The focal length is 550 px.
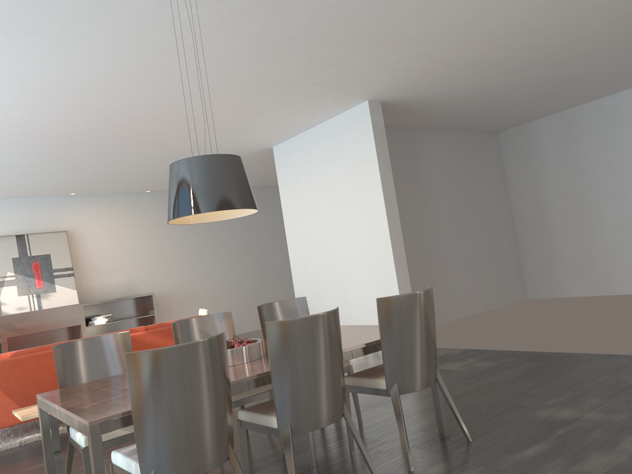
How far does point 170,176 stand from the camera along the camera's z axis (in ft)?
10.8

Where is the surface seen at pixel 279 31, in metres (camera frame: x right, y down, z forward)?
(-0.30, -1.65, 4.48)

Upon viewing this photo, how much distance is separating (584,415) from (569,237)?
649cm

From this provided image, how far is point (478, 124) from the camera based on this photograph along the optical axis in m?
9.27

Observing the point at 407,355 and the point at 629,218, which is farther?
the point at 629,218

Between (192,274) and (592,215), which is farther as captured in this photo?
(192,274)

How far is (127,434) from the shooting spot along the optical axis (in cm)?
311

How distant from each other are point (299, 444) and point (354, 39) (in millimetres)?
3405

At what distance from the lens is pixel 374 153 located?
6841 millimetres

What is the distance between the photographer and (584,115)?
8966mm

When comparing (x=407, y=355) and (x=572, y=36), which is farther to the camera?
(x=572, y=36)

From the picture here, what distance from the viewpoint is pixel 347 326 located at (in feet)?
13.6

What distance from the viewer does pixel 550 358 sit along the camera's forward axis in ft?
16.9

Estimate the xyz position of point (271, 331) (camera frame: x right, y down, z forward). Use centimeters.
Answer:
(-22, 49, 272)

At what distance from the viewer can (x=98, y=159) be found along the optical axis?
7.72 m

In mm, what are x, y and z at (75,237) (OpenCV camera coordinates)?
(-4395, 93, 10007)

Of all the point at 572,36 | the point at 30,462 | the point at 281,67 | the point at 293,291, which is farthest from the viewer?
the point at 293,291

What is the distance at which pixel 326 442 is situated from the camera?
376 cm

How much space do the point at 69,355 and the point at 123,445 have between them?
1.37 meters

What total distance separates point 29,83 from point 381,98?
12.9 feet

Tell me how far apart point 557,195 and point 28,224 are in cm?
922

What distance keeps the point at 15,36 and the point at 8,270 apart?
248 inches

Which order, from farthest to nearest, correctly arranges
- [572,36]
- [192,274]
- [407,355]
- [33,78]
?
1. [192,274]
2. [572,36]
3. [33,78]
4. [407,355]
